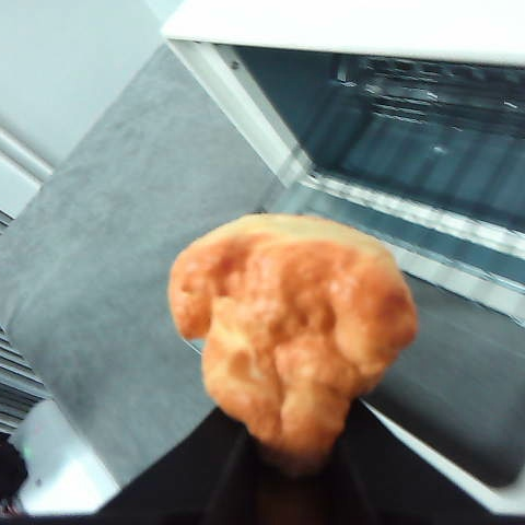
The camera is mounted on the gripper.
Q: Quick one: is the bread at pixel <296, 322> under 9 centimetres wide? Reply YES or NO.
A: YES.
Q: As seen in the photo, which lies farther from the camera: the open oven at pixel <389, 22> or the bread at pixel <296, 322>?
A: Farther: the open oven
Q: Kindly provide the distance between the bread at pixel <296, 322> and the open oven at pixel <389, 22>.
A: Somewhere around 17.1 centimetres.
